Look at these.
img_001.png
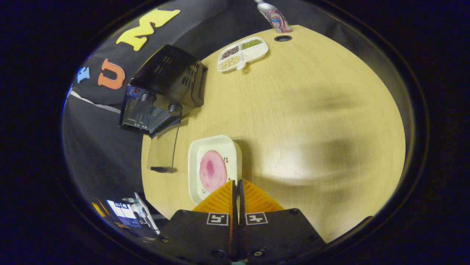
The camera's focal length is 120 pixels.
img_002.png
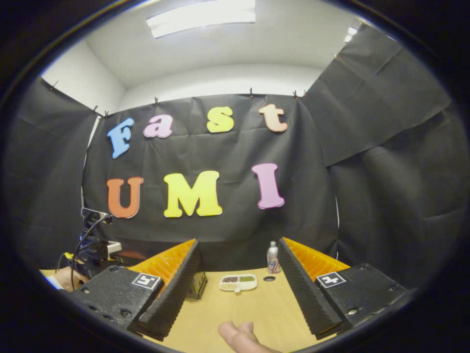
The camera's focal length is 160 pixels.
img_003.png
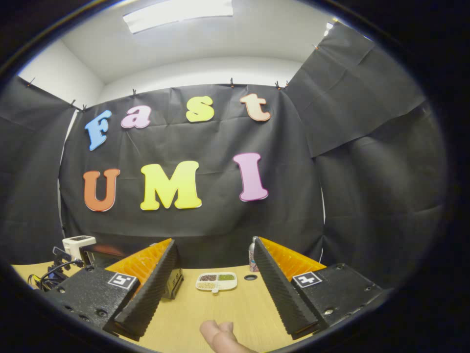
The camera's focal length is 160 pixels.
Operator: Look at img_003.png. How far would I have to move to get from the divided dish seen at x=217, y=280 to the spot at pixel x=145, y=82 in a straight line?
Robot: Roughly 2173 mm.
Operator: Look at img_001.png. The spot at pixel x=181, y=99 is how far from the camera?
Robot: Roughly 247 mm.
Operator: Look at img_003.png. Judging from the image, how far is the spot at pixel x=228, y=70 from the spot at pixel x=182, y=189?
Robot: Roughly 1613 mm.
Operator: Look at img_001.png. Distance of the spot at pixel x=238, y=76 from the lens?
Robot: Roughly 256 mm.
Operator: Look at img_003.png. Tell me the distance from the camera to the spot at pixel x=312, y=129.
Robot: Roughly 943 mm.
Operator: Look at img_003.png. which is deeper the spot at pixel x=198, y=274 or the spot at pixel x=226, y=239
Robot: The spot at pixel x=226, y=239.
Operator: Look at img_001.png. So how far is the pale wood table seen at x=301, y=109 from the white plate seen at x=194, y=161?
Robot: Roughly 227 mm.
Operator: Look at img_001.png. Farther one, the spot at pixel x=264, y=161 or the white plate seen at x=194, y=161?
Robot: The white plate seen at x=194, y=161.
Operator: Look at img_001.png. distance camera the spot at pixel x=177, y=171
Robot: Roughly 326 mm.
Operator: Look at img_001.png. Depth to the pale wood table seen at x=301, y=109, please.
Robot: Roughly 162 mm.
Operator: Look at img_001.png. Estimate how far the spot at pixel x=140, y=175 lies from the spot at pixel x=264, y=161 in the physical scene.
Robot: Roughly 1278 mm.
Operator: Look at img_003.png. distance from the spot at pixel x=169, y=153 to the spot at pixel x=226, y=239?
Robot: Roughly 666 mm.
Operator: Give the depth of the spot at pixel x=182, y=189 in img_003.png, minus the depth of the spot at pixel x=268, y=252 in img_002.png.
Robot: 188 mm.
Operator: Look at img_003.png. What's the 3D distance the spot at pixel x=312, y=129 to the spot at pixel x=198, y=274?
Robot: Roughly 1159 mm.
